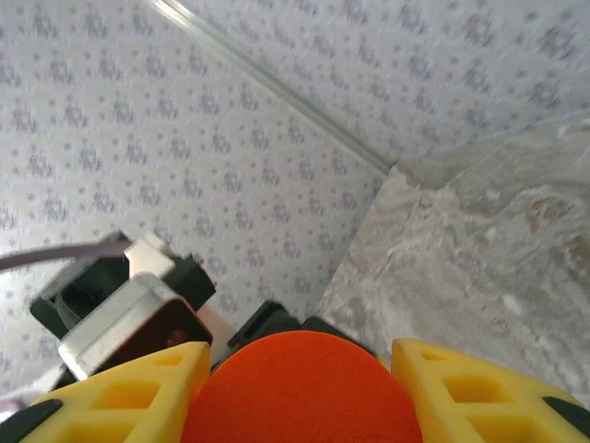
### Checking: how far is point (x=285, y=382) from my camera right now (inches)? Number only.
2.9

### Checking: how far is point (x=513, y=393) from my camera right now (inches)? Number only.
2.6

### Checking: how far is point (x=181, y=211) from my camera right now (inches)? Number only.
30.0

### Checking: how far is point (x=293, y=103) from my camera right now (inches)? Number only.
32.5

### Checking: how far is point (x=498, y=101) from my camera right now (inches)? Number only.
20.7

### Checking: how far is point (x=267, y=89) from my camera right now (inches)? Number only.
32.2

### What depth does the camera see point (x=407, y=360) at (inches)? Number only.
3.1

